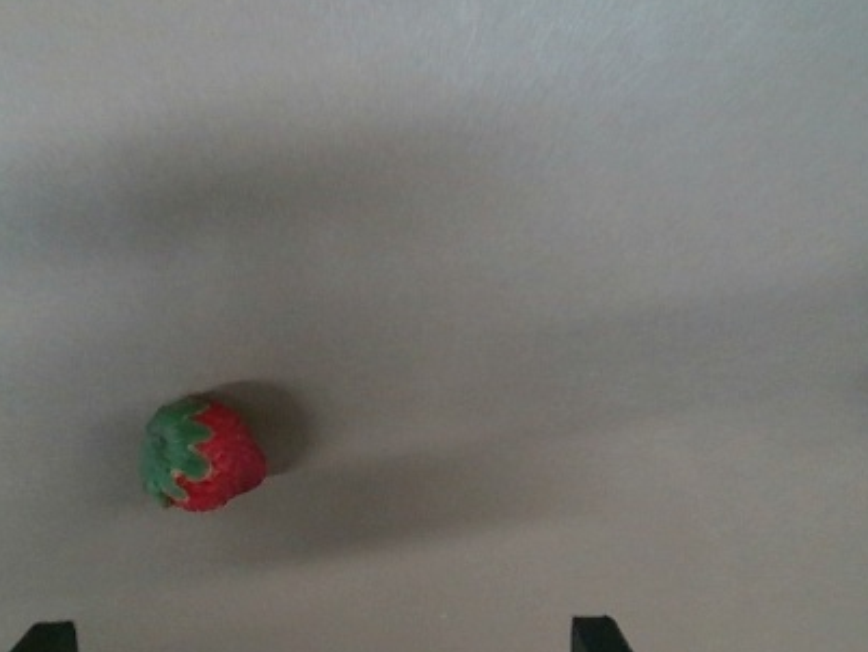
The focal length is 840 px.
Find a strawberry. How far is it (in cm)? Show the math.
Position in the image: (204, 452)
Edges: (166, 403), (224, 505)
Span in the image = sqrt((224 - 166)**2 + (505 - 403)**2) = 117 px
True span ~ 3.3 cm
Depth = focal length * true span / span in the image = 840 * 3.3 / 117 = 23.7 cm
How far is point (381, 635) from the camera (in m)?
0.27
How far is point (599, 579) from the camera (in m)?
0.26
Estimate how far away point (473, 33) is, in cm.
21.4
